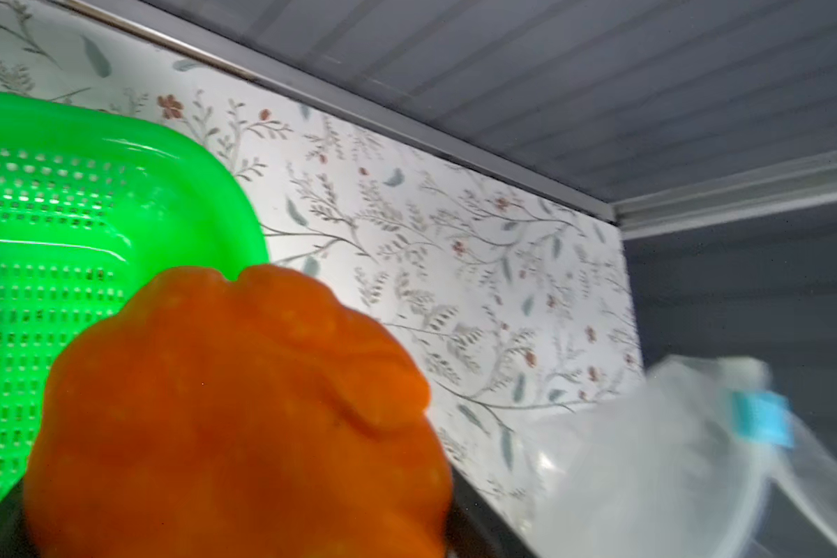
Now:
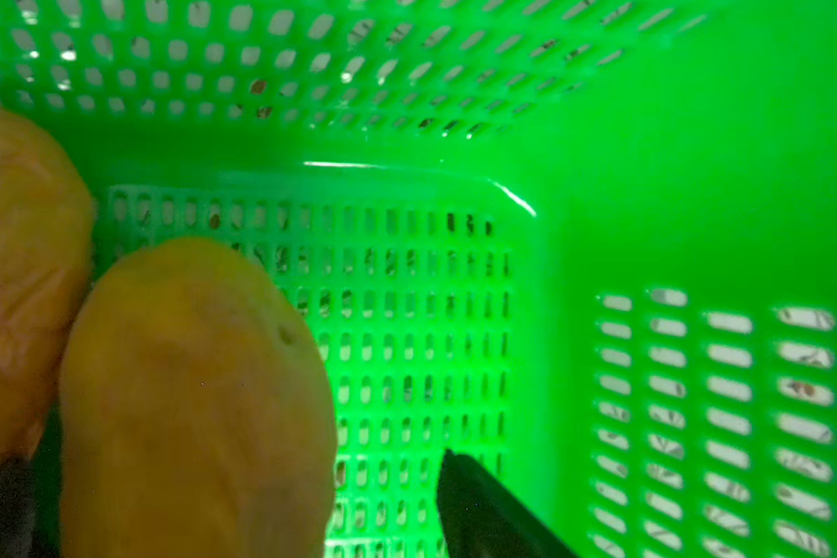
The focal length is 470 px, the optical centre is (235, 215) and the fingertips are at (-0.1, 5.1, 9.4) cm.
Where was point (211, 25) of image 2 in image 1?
out of view
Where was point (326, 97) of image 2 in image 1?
[1, 205]
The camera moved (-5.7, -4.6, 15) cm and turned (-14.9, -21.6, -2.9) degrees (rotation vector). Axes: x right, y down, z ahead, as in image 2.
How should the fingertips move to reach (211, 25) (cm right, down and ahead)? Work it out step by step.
Match in image 1: out of view, so can't triangulate
Depth ≈ 9.9 cm
Right of the camera ≈ -0.5 cm
Down from the camera ≈ -3.7 cm
From the fingertips = (right, down, depth) - fingertips = (-0.5, -3.7, 9.9) - (-0.1, 5.1, 9.4) = (-0.4, -8.8, 0.5) cm
Between the fingers? no
